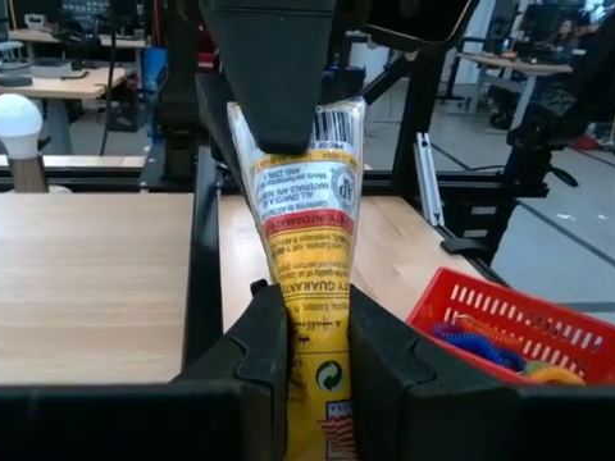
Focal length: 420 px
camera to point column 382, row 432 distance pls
2.7 in
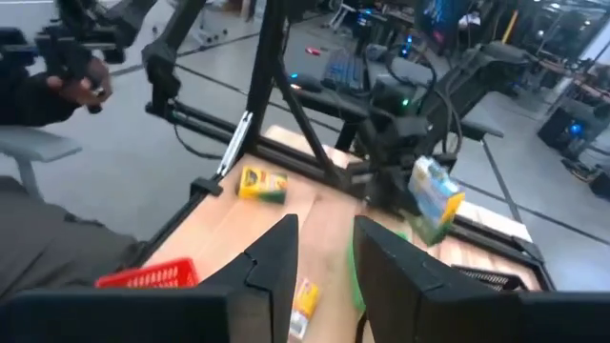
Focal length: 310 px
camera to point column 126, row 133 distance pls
80.3 in
